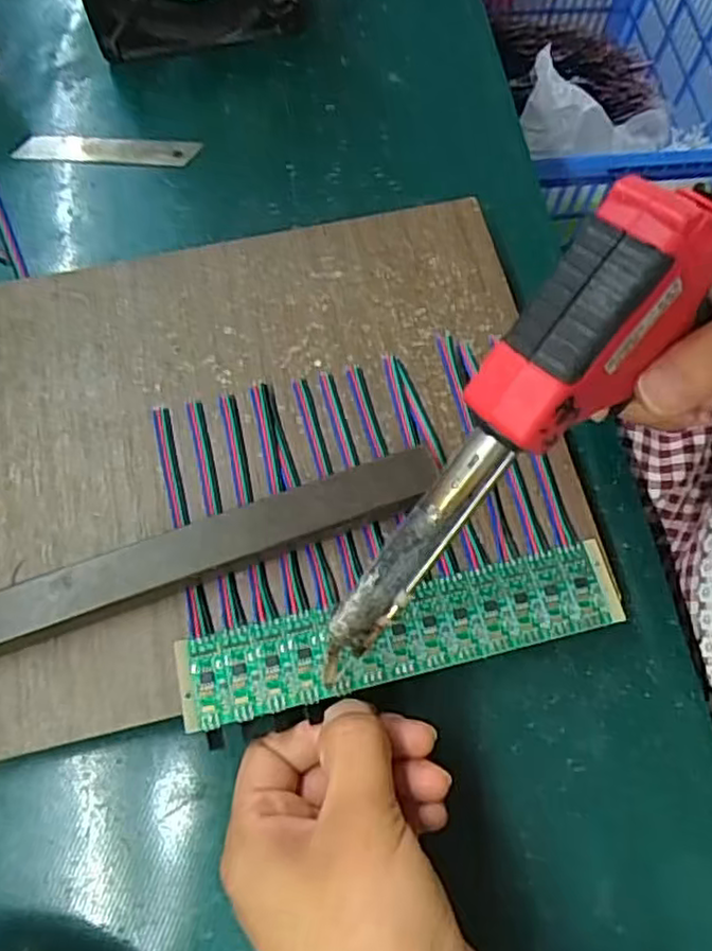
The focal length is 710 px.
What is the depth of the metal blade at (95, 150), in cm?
39.6
